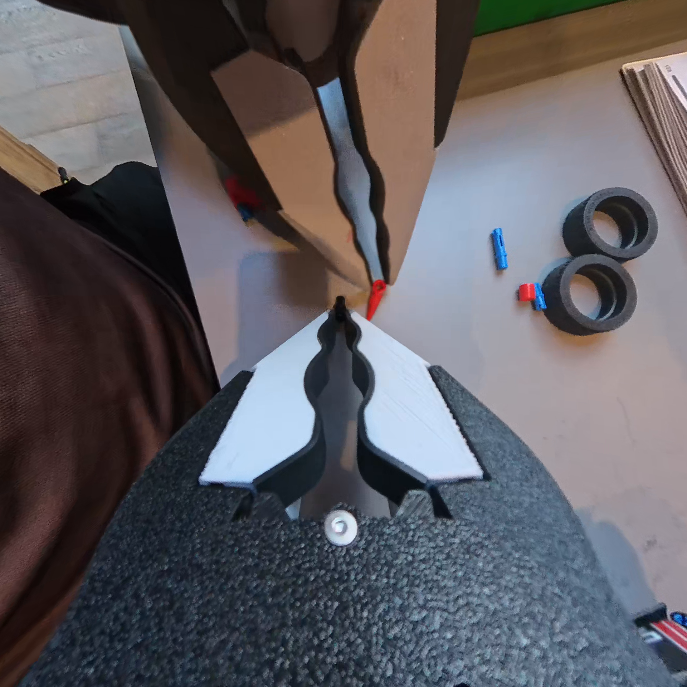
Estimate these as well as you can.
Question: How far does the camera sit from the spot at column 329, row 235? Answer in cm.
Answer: 11.8cm

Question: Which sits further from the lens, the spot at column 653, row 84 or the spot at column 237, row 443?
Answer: The spot at column 653, row 84

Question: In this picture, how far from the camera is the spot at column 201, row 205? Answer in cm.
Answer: 16.3cm

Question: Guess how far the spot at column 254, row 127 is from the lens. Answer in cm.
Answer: 8.8cm

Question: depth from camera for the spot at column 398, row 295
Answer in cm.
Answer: 16.1cm

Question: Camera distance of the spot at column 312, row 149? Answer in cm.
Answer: 9.6cm

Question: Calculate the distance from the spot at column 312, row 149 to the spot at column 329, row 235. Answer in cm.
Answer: 3.1cm

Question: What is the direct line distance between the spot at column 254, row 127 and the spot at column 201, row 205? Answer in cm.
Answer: 9.3cm

